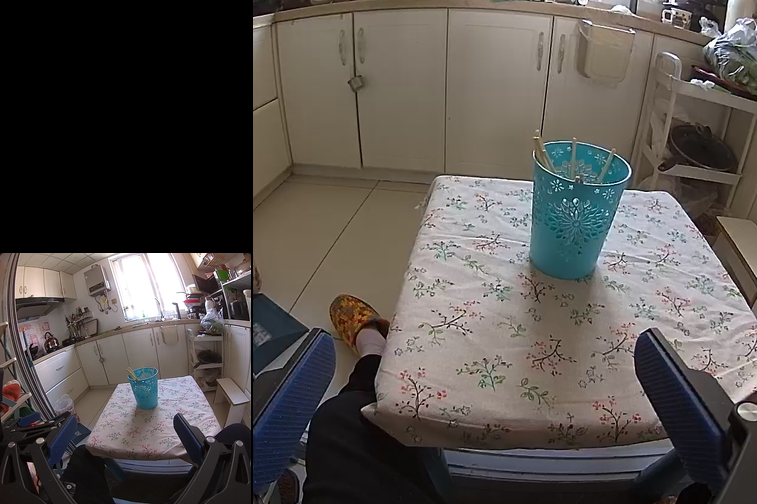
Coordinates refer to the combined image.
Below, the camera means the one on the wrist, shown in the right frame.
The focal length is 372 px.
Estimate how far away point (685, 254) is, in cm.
56.1
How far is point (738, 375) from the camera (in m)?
0.351
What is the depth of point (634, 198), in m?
0.708
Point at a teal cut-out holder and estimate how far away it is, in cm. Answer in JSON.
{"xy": [576, 212], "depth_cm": 43.9}
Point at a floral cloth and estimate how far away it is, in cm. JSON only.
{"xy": [546, 367], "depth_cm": 38.3}
